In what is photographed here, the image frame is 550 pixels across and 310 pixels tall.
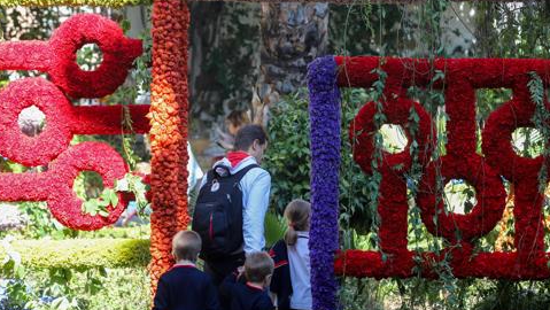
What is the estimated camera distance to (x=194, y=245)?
43.5ft

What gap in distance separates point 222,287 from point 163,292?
955mm

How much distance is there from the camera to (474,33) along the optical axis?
16.9 meters

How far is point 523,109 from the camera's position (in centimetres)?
1476

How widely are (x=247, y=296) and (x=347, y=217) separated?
100 cm

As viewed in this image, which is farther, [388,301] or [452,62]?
[388,301]

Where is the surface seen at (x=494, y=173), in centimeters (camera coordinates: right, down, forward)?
(134, 12, 1472)

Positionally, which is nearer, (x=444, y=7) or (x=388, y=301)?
(x=444, y=7)

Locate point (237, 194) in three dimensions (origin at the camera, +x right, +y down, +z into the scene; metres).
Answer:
(-0.23, 0.24, 14.50)

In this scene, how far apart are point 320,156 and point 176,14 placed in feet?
5.73

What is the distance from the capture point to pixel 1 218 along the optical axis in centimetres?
2189

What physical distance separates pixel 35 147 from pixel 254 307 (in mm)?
3323

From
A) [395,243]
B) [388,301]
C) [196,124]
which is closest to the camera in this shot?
[395,243]

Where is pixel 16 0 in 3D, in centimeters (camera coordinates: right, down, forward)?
(-176, -105, 1640)

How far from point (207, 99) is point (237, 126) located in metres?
4.74

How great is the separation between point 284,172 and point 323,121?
4319 millimetres

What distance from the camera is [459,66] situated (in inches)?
579

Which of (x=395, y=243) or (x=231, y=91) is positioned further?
(x=231, y=91)

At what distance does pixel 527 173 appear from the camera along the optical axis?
1477cm

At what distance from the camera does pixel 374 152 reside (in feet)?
47.7

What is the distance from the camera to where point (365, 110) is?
48.1 ft

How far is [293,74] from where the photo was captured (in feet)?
70.1

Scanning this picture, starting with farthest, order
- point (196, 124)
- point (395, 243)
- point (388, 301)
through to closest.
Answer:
point (196, 124), point (388, 301), point (395, 243)
